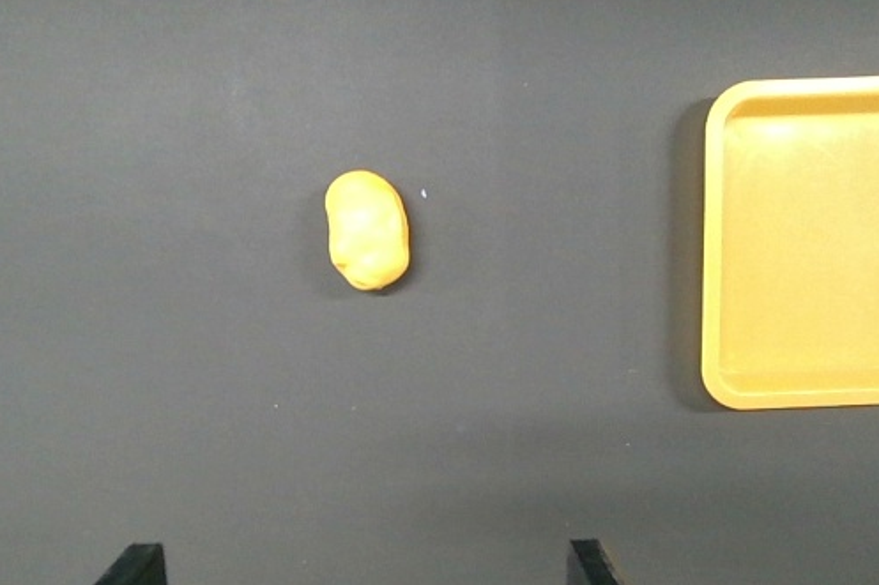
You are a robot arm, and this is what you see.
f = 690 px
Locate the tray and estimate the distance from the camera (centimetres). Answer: column 839, row 250, 57.2 cm
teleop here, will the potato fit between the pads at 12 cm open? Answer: yep
